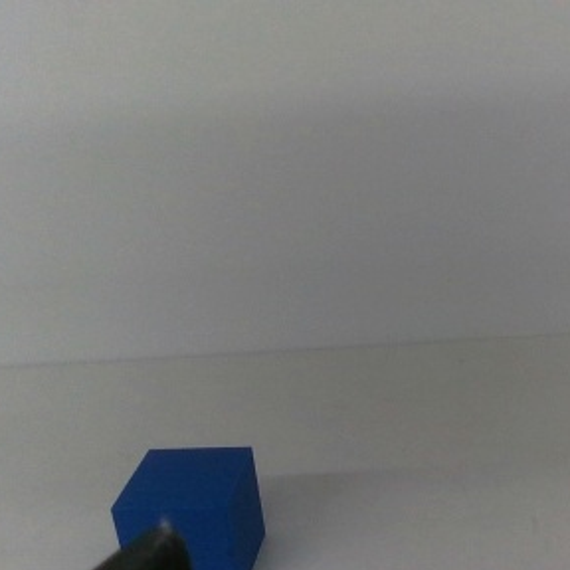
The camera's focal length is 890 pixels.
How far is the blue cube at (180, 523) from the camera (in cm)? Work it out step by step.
Real size ≈ 6.8 cm
Edges: (115, 523), (262, 523)
Size in pixels = 262 − 115 = 147 px
Distance from the camera = focal length × real size / size in pixels = 890 × 6.8 / 147 = 41.2 cm
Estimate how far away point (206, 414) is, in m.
0.573
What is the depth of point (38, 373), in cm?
64.0
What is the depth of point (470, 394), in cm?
58.3
